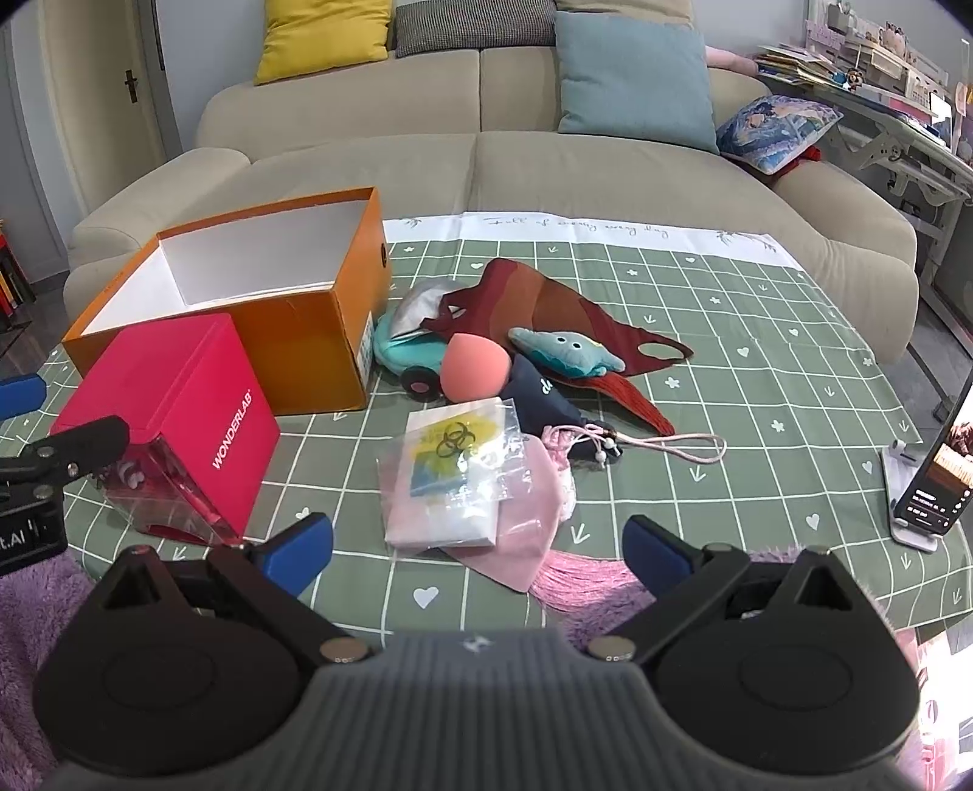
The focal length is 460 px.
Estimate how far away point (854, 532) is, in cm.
25.2
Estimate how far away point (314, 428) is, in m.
0.346
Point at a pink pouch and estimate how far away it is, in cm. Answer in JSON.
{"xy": [532, 515], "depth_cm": 25.1}
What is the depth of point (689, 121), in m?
0.905
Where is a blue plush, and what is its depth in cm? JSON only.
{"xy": [572, 355], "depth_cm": 32.3}
